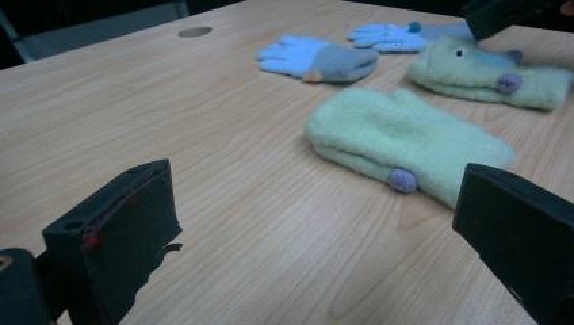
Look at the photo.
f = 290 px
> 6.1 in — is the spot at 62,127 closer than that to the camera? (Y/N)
N.
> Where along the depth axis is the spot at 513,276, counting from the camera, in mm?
Close to 71 mm.
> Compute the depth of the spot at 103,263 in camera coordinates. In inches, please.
Estimated at 2.4 in.
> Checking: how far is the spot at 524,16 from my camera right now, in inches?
That's 8.5 in.
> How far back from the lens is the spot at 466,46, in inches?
Close to 9.8 in.
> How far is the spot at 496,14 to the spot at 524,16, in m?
I get 0.018 m.
